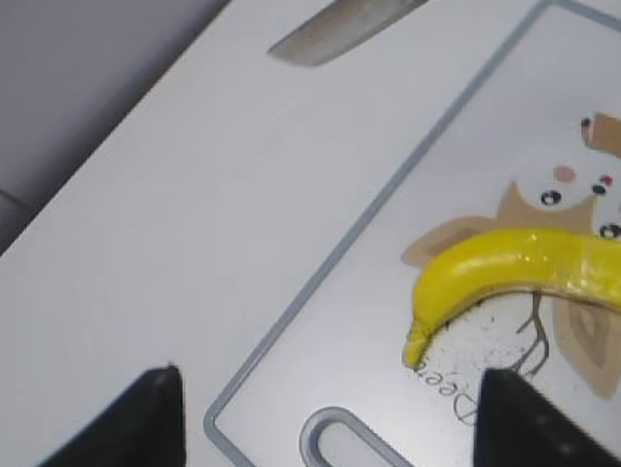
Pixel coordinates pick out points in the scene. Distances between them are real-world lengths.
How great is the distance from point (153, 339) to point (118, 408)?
40.8 cm

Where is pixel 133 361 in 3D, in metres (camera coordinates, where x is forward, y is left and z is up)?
(0.498, 0.122, -0.088)

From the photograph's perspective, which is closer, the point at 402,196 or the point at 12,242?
the point at 402,196

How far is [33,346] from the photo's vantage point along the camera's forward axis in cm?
53.2

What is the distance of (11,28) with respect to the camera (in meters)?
0.49

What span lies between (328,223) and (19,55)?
9.68 inches

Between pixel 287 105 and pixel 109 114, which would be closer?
pixel 287 105

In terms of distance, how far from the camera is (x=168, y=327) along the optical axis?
497 mm

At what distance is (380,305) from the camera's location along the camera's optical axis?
0.44 meters

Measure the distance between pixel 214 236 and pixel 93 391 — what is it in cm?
13.4

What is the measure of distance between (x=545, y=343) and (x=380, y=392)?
0.10 meters

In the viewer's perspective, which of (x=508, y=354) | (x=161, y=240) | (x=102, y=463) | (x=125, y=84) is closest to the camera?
(x=102, y=463)

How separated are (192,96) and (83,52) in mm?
85

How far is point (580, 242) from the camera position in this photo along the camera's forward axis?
0.39 meters

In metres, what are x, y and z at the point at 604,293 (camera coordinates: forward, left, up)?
(0.375, -0.152, -0.031)

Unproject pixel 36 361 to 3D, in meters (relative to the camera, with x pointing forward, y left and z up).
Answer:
(0.527, 0.198, -0.093)

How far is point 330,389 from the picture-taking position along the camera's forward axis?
0.44 meters

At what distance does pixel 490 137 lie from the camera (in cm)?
45.6

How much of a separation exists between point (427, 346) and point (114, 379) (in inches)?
8.64

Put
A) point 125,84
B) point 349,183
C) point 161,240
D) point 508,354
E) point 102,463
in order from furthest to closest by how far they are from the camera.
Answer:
1. point 125,84
2. point 161,240
3. point 349,183
4. point 508,354
5. point 102,463

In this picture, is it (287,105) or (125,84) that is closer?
(287,105)

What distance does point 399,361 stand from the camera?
16.85 inches

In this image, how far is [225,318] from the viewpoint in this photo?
483 millimetres
